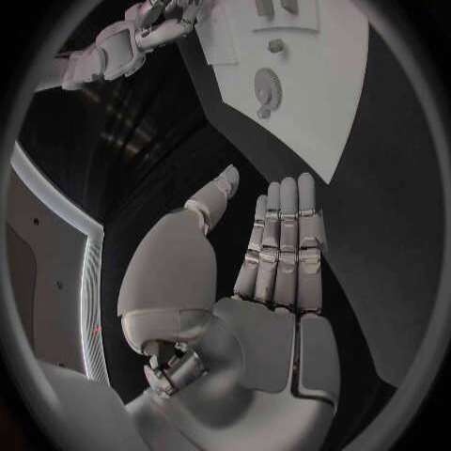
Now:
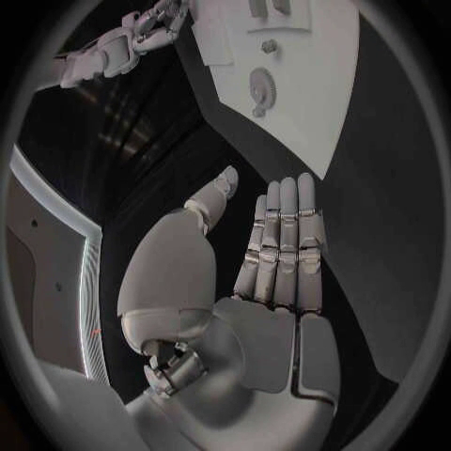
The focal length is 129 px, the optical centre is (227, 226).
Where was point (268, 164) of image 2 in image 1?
[271, 165]
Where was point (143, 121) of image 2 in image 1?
[146, 121]
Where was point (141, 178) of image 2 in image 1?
[143, 178]
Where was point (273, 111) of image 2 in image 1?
[278, 112]
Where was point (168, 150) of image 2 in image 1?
[170, 150]
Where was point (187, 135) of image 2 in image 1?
[189, 135]
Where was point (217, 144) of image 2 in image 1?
[219, 144]
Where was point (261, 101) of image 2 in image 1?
[266, 101]
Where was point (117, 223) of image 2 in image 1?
[119, 222]
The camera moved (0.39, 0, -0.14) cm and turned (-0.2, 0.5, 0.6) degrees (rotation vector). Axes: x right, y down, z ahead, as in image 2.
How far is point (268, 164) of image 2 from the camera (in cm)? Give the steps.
Match in image 1: (271, 165)
Lens distortion: too large to triangulate
Depth ~ 32.7 cm
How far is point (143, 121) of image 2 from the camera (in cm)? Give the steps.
Match in image 1: (146, 121)
Lens distortion: too large to triangulate
Depth ~ 91.9 cm
